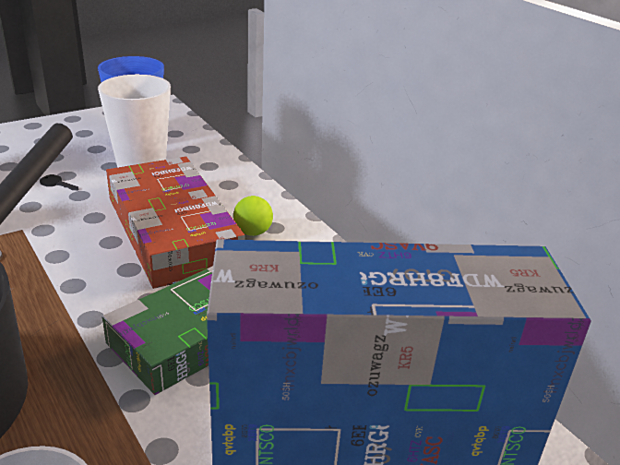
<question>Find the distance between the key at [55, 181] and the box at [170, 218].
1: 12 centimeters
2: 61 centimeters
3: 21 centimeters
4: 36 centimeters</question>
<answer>3</answer>
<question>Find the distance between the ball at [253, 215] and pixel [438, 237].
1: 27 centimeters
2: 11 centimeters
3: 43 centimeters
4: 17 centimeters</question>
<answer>1</answer>
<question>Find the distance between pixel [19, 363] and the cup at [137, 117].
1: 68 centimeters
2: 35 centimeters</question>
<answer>2</answer>
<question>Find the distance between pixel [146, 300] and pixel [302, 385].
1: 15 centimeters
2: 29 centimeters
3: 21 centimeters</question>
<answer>2</answer>
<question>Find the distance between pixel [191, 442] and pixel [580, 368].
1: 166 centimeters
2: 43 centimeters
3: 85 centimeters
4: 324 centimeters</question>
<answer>2</answer>
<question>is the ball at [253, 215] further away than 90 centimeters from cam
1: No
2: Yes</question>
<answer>1</answer>
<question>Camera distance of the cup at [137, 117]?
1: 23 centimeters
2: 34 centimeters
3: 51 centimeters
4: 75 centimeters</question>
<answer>4</answer>
